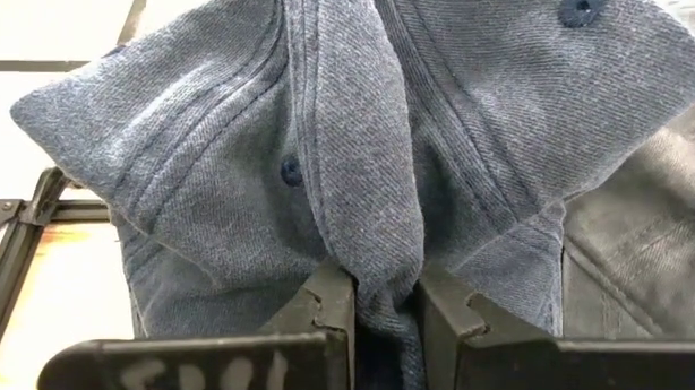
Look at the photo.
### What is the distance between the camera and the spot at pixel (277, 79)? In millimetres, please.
95 millimetres.

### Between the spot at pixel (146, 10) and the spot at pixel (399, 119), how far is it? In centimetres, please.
196.2 centimetres.

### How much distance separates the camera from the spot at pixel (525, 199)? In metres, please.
0.090 metres.

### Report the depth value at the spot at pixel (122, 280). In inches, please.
14.3 inches.

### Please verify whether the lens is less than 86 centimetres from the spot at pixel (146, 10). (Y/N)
N.

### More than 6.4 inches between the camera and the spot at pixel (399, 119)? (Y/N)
N.

